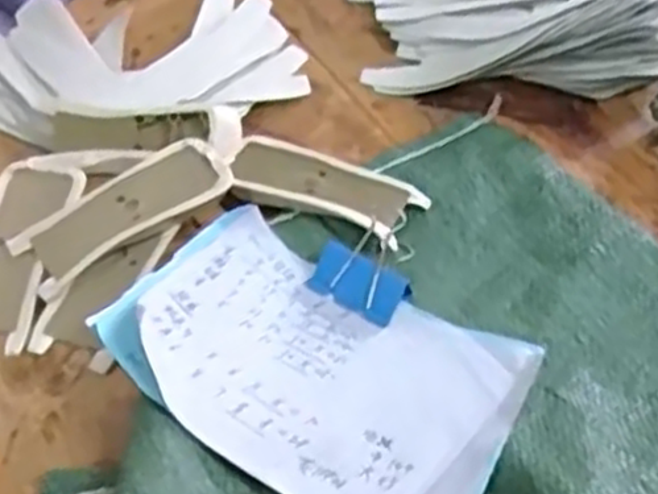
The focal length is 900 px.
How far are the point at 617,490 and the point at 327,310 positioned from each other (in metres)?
0.17

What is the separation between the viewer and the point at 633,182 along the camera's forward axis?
21.48 inches

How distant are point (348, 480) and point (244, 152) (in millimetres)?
228

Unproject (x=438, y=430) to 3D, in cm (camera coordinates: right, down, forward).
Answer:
(5.1, 8.5, 41.3)

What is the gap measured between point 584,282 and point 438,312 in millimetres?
82

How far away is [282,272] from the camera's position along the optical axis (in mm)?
487

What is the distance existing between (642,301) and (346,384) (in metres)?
0.17

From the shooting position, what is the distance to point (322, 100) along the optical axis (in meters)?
0.60

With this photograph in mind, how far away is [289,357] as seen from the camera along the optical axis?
17.52 inches

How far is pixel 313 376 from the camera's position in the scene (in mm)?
439

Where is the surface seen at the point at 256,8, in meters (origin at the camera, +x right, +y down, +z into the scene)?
(-0.051, -0.168, 0.640)

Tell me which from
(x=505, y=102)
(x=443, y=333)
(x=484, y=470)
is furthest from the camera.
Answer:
(x=505, y=102)

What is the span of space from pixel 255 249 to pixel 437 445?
14.9cm

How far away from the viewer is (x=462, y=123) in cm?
58.5

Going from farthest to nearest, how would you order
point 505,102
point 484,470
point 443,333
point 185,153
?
point 505,102, point 185,153, point 443,333, point 484,470

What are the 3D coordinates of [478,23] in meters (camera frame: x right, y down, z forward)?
(0.105, -0.157, 0.628)

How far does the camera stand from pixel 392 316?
0.47 meters

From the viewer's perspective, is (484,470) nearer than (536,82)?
Yes

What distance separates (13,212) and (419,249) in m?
0.23

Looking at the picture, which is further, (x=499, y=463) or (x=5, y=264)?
(x=5, y=264)

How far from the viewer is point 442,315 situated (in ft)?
1.58

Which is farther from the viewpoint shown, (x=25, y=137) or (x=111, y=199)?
(x=25, y=137)

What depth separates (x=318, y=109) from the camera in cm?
59.9
